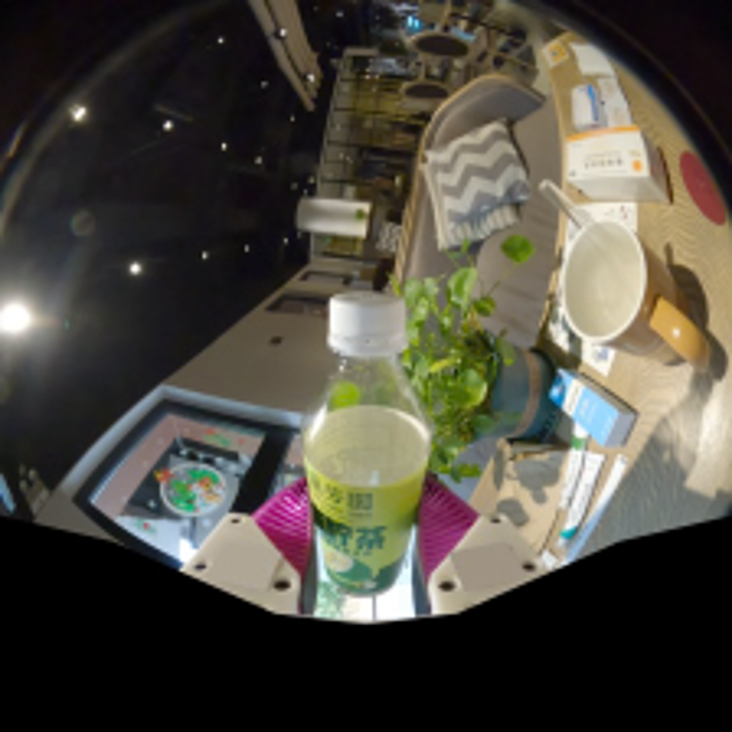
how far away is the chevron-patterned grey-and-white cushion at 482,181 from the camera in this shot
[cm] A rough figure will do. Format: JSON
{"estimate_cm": 81}
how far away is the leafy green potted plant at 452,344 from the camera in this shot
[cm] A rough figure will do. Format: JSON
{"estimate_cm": 32}
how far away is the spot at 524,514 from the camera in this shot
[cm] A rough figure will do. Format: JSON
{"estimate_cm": 30}
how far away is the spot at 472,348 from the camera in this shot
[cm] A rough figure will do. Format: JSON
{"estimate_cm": 32}
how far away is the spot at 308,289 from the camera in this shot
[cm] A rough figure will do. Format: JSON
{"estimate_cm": 486}
